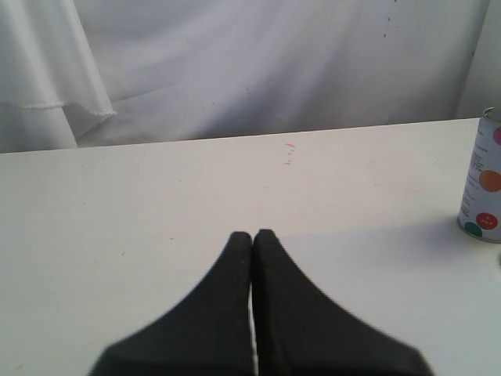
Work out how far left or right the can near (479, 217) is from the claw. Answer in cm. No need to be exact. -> right by 24 centimeters
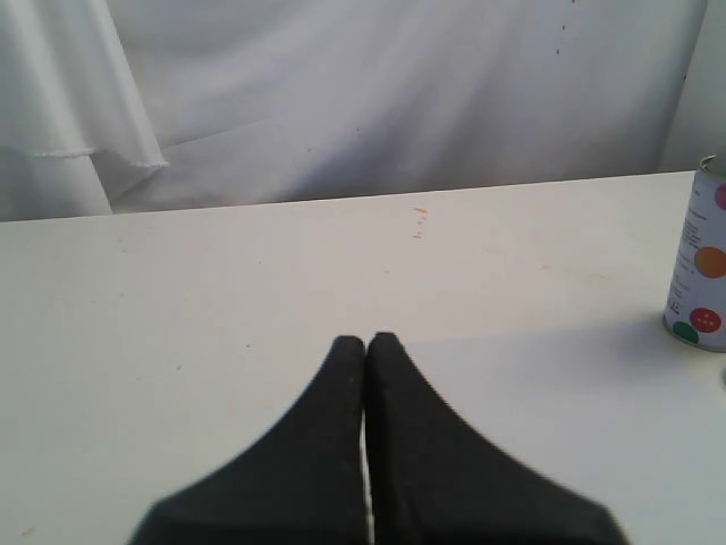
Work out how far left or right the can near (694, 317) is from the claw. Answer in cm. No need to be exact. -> right by 24 centimeters
